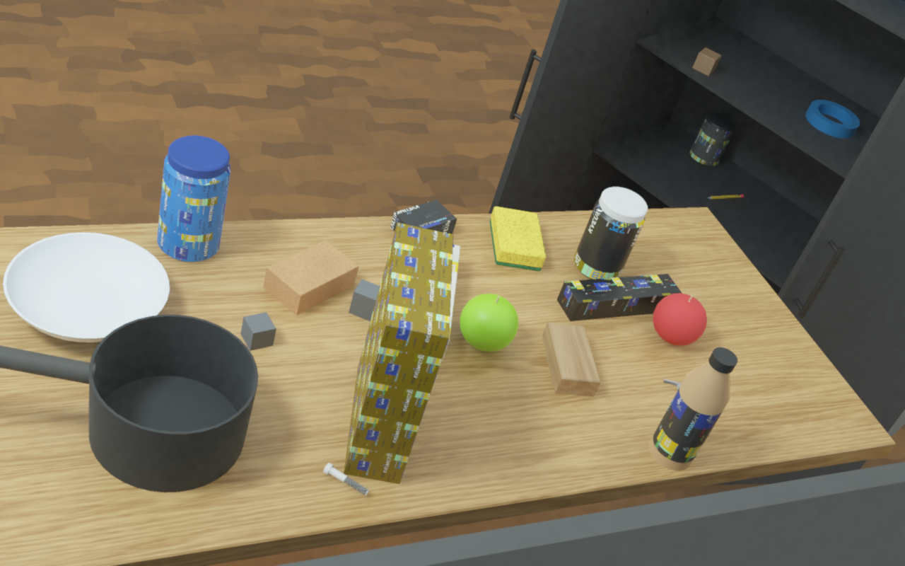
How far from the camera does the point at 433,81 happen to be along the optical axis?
320.1cm

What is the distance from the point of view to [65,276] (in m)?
1.312

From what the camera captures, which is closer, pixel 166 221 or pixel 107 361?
pixel 107 361

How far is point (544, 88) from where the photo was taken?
206.7 cm

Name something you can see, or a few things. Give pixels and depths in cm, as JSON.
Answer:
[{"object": "block", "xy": [570, 359], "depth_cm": 139.1}, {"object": "bolt", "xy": [345, 479], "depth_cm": 118.2}]

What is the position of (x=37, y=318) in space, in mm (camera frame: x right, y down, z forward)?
(-475, 41, 1243)

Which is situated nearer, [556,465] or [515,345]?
[556,465]

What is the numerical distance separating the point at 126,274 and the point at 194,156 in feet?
0.550

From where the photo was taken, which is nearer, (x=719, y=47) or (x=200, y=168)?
(x=200, y=168)

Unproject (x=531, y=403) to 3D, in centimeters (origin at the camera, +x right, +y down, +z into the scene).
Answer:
(9.8, 15.0, 135.4)

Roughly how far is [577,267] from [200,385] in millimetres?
598

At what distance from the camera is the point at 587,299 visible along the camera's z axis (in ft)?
4.860

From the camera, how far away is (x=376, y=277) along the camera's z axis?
1463 mm

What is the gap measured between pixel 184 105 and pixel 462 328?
1.654 m

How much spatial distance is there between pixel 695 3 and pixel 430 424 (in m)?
1.530

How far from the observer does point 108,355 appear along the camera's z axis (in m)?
1.153

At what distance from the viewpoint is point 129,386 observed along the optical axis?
1.211m

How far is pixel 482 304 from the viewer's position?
4.499 ft
